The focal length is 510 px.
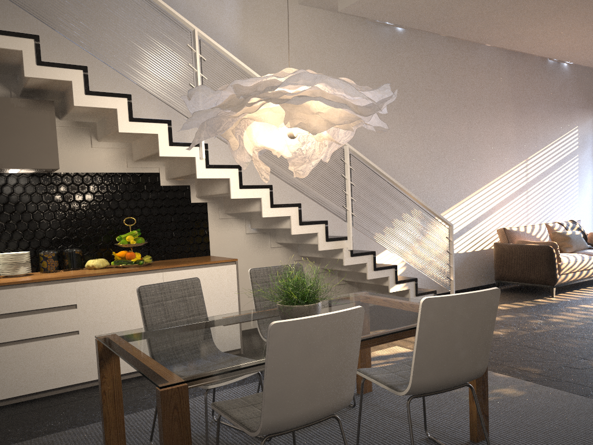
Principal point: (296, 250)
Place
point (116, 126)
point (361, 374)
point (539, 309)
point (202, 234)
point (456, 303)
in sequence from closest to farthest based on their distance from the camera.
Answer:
1. point (456, 303)
2. point (361, 374)
3. point (116, 126)
4. point (202, 234)
5. point (539, 309)

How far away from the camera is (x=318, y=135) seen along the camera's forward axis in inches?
100

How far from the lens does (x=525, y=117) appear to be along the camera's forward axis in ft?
26.3

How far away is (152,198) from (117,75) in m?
1.13

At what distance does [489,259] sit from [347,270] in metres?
3.19

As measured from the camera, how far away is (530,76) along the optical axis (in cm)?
805

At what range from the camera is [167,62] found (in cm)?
388

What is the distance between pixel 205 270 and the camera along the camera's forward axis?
4.48 m

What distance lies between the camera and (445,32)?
641 cm

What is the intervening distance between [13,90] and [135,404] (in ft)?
8.81

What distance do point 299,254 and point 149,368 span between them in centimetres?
378

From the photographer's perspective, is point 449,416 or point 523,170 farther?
point 523,170

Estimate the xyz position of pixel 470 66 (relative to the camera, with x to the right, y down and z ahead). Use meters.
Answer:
(2.46, -2.60, 7.25)

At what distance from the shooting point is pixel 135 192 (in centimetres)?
471

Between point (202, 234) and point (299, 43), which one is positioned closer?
point (202, 234)

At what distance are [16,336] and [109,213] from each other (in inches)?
53.2

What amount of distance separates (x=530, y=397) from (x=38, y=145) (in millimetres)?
3980

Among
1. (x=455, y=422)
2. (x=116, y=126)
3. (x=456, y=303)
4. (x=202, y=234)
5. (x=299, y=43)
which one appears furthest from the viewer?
(x=299, y=43)

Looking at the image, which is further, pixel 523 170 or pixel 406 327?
pixel 523 170

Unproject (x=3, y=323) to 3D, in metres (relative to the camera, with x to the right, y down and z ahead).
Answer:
(-2.08, 0.52, 3.64)

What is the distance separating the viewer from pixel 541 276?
6.78 m

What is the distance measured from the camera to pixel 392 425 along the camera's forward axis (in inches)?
119

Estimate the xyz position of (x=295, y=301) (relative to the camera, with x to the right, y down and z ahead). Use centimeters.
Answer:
(0, 26, 260)
